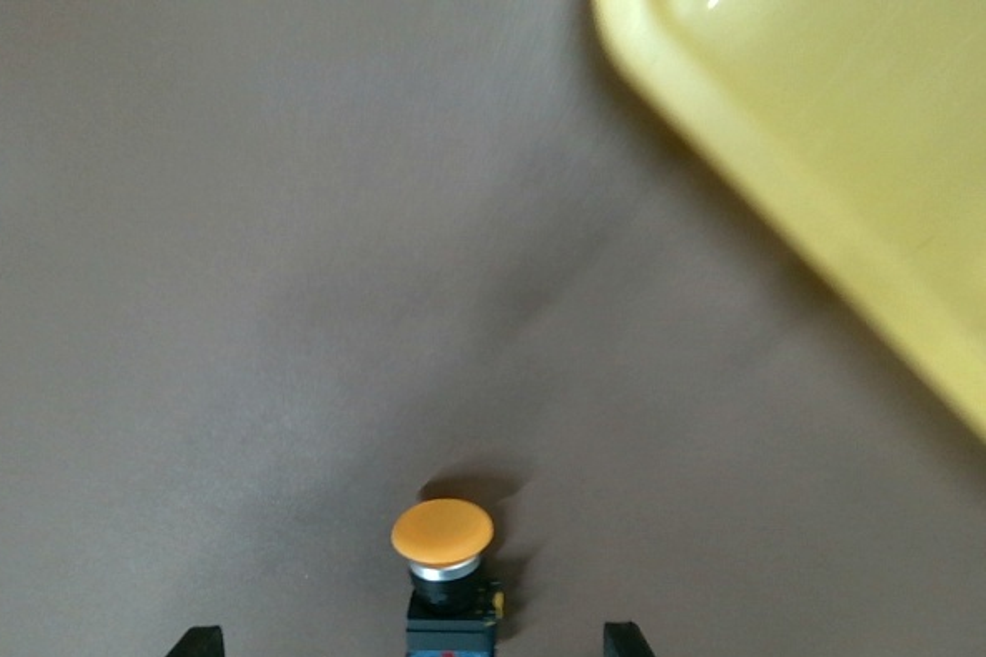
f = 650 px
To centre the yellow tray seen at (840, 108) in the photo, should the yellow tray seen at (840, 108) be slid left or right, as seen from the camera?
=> left
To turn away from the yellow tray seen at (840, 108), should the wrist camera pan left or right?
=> left
